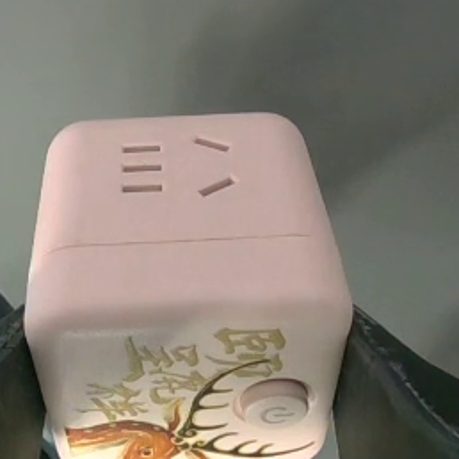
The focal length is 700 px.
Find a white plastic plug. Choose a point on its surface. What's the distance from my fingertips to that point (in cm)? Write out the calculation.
Where the fingertips would meet: at (189, 322), depth ≈ 14.9 cm
White plastic plug: at (189, 310), depth ≈ 11.4 cm
Ahead = object depth - fingertip depth = 11.4 - 14.9 = -3.5 cm
Right of the fingertips ≈ 0.0 cm
Down from the fingertips ≈ -0.6 cm
Distance = √(ahead² + right² + down²) = √((-3.5)² + 0.0² + (-0.6)²) = 3.6 cm
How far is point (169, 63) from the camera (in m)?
0.203
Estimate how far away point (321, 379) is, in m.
0.123
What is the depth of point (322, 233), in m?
0.127
